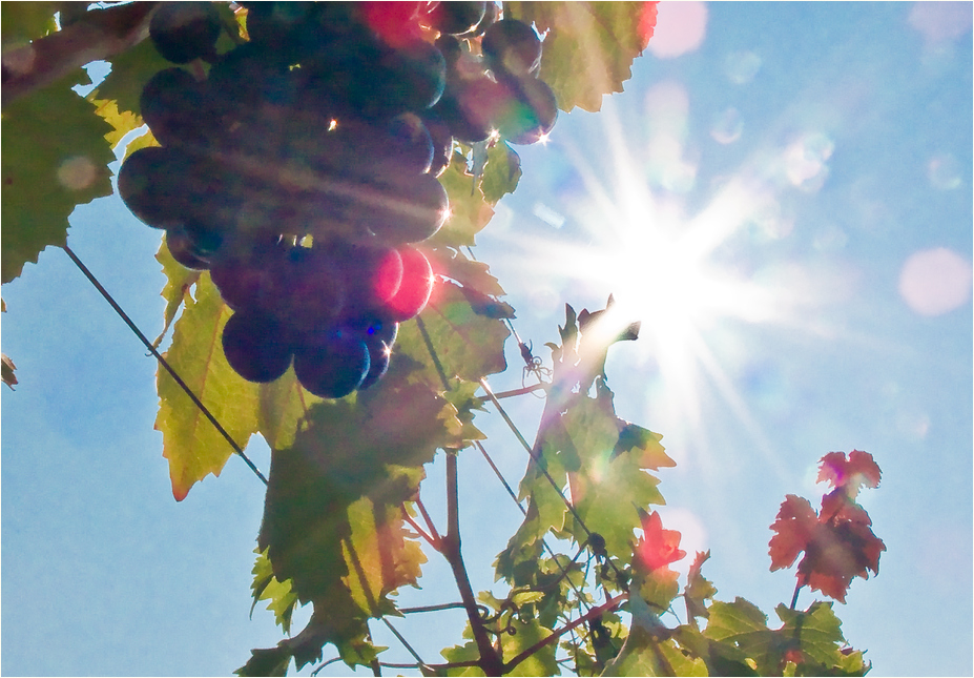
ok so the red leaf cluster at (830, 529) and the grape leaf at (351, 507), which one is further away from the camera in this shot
the red leaf cluster
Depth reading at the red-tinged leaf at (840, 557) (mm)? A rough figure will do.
377 mm
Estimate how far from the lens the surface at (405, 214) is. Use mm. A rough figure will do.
185 mm
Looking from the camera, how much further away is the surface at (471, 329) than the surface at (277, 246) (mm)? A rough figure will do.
59 mm
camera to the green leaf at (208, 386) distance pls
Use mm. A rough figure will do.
246 mm
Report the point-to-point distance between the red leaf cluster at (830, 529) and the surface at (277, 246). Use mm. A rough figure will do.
308 mm
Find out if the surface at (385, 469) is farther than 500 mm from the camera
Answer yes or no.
no
